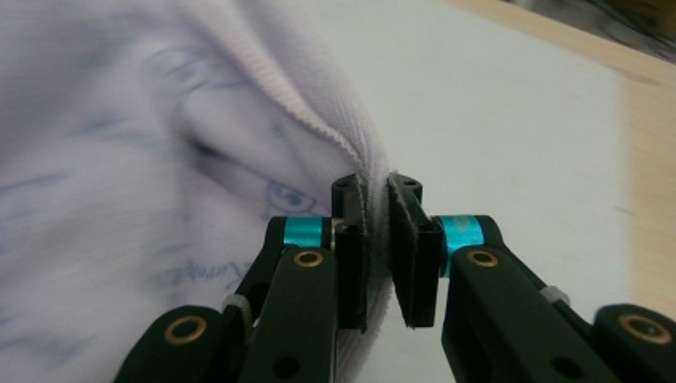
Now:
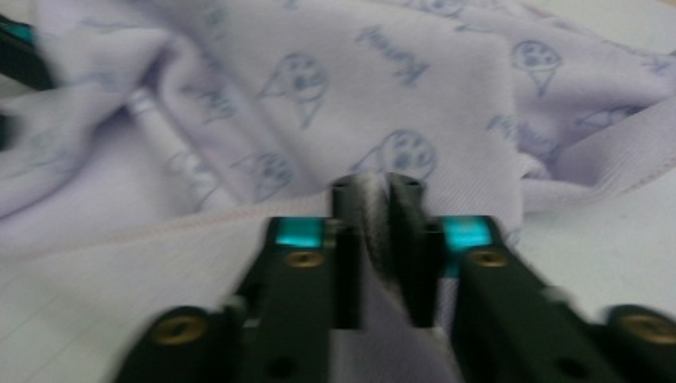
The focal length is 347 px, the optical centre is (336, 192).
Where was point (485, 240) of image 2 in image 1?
on the gripper
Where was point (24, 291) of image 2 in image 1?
out of view
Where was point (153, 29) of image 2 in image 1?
out of view
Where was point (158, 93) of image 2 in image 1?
out of view
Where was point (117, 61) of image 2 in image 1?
out of view
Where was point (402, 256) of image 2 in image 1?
on the gripper
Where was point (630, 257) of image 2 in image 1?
hidden
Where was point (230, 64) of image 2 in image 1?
out of view
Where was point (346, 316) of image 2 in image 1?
on the gripper
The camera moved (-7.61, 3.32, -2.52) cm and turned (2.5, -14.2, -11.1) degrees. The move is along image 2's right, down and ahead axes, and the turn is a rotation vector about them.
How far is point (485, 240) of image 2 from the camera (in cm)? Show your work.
Same point in image 1: it moves with the camera, so can't triangulate
Depth ≈ 7.5 cm
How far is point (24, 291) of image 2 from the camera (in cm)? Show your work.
Same point in image 1: out of view, so can't triangulate
Depth ≈ 12.7 cm
